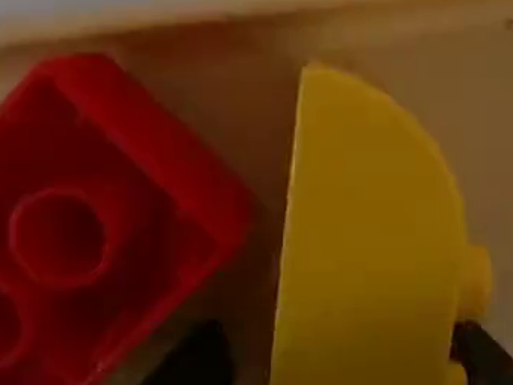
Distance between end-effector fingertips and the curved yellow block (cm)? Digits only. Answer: 3.1
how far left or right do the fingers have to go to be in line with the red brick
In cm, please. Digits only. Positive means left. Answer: 3.6
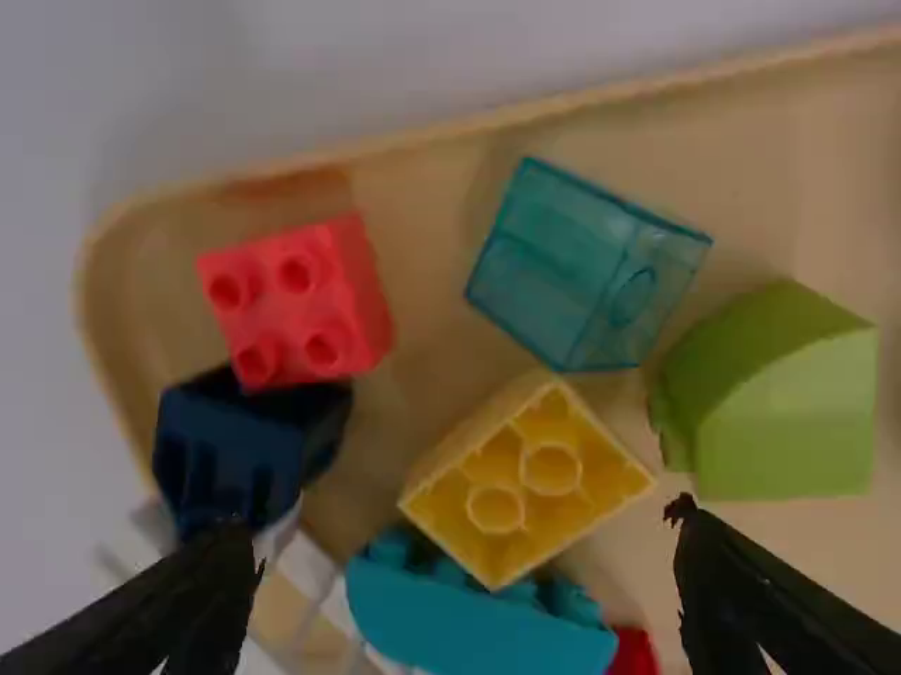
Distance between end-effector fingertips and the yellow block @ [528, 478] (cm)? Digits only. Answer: 2.8
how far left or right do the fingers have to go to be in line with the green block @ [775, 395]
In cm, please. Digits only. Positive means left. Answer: -5.7
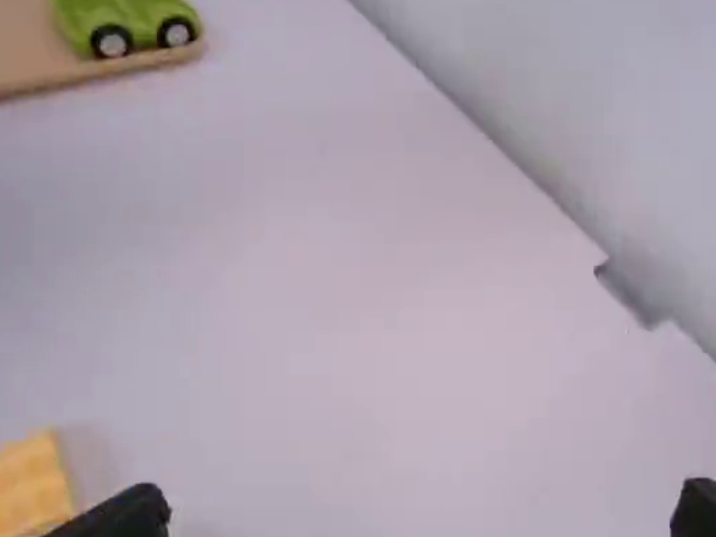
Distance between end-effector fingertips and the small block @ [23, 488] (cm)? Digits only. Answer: 22.1
